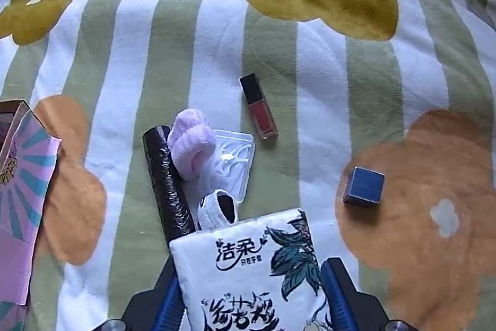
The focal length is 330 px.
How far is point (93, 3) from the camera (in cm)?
44.5
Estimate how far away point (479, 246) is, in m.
0.336
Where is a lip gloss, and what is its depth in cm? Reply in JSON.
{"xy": [259, 109], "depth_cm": 39.1}
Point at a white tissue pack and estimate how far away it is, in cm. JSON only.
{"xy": [256, 306], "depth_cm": 9.5}
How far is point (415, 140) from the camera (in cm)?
38.0
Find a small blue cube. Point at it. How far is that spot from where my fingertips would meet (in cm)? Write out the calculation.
Where the fingertips would meet: pixel (255, 272), depth ≈ 12.9 cm
Small blue cube: pixel (365, 183), depth ≈ 35.1 cm
Forward = object depth - fingertip depth = 35.1 - 12.9 = 22.2 cm
Right of the fingertips ≈ 12.6 cm
Down from the fingertips ≈ -3.6 cm
Straight-line distance = sqrt(forward^2 + right^2 + down^2) = sqrt(22.2^2 + 12.6^2 + (-3.6)^2) = 25.8 cm
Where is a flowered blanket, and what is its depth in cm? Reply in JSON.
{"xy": [391, 61], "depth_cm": 38.7}
